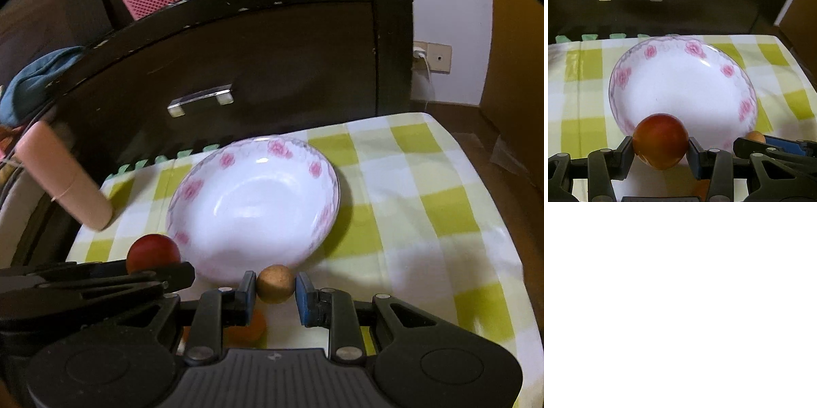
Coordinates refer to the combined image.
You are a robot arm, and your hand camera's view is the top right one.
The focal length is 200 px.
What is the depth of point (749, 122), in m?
0.226
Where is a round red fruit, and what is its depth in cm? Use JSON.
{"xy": [660, 141], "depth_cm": 13.3}
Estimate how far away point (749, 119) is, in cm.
22.9
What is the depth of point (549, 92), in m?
0.239
